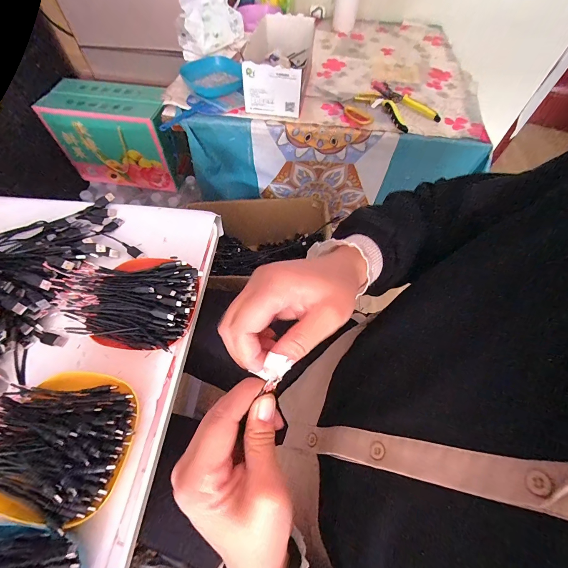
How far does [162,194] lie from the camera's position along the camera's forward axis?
3.056 ft

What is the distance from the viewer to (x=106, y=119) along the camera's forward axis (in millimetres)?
716

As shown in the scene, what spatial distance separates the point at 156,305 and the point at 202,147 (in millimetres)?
474

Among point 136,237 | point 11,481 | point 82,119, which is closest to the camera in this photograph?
point 11,481

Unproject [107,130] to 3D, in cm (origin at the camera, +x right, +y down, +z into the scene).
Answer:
(-46.8, -40.7, 76.0)

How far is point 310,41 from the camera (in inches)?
26.28

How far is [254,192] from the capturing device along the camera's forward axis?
0.82 metres

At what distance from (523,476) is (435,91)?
2.679ft

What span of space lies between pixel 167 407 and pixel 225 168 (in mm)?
600

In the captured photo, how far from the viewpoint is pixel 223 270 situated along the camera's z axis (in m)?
0.73

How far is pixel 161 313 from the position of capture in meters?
0.35

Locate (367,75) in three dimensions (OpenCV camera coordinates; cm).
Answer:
(20.9, -52.2, 71.4)

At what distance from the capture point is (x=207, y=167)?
74.2 centimetres

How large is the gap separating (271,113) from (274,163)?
10.4 centimetres

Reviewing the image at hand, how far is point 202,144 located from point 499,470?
0.74 m

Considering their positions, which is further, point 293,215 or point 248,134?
point 293,215

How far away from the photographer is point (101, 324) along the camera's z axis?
14.40 inches

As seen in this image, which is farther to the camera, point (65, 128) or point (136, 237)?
point (65, 128)

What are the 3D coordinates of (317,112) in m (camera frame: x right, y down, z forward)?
(0.075, -0.381, 0.634)

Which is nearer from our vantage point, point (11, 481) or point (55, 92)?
point (11, 481)

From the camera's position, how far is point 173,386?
36.4 cm

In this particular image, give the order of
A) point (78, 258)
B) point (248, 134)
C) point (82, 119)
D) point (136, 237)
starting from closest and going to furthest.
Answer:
point (78, 258), point (136, 237), point (248, 134), point (82, 119)

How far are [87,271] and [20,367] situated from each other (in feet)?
0.48
